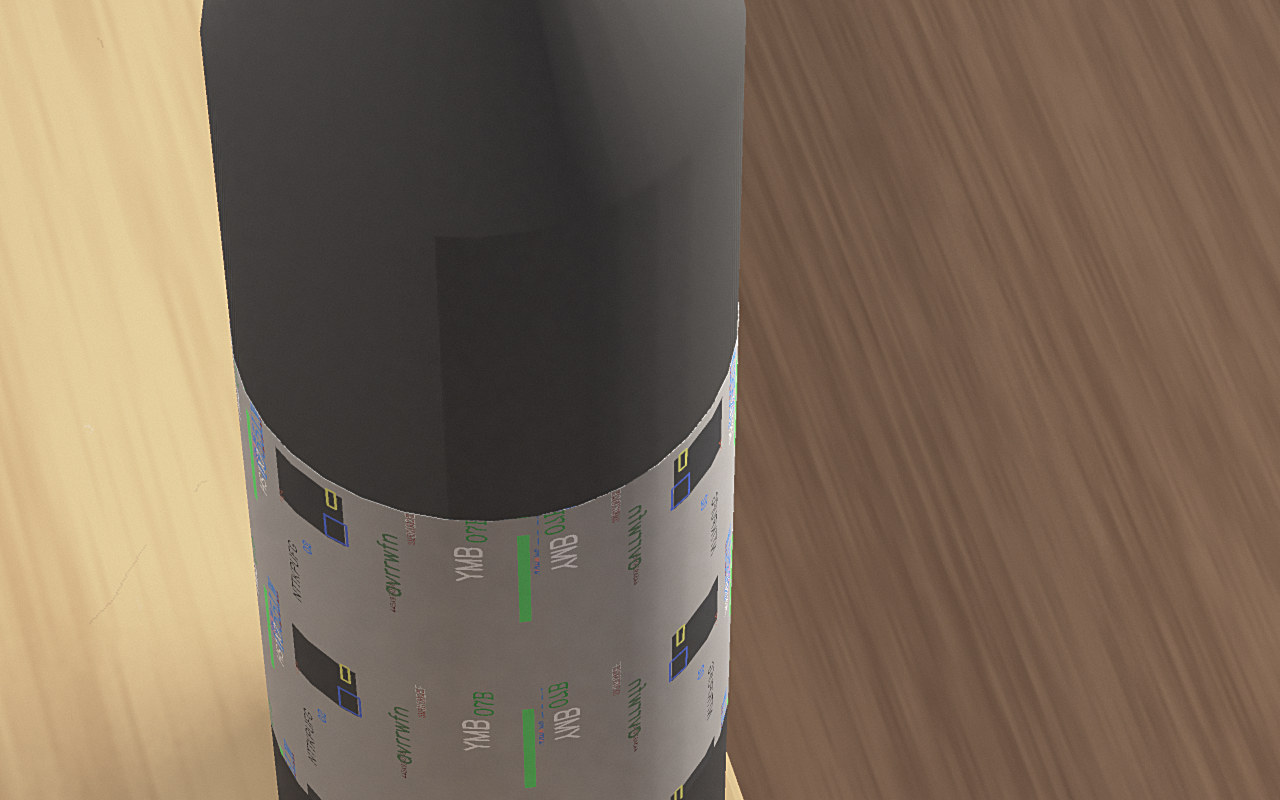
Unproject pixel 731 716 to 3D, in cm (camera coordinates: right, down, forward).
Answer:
(3.5, 12.1, 200.4)

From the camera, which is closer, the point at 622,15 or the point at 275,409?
the point at 622,15

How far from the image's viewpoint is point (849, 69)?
86.43 inches

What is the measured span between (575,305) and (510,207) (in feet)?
0.09

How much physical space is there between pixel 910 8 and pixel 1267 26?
151 millimetres

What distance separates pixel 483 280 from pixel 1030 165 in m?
1.35

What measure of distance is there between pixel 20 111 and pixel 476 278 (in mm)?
328

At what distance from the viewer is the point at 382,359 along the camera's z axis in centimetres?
84.6

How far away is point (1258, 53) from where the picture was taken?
2.20 metres

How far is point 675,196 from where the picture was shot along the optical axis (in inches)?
32.72

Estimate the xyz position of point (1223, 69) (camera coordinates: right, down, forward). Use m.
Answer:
(0.245, -0.139, 2.195)

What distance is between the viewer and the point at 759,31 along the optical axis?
7.243 feet

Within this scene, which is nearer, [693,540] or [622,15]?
[622,15]

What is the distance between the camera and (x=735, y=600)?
2036 mm

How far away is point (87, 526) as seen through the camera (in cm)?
106.7

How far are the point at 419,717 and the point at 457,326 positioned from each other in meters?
0.12

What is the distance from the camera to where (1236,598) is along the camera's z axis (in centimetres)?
203.7

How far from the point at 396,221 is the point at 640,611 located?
0.412 feet

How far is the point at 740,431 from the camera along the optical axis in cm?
208.4

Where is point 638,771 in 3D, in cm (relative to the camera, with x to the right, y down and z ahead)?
(0.0, 6.8, 95.9)
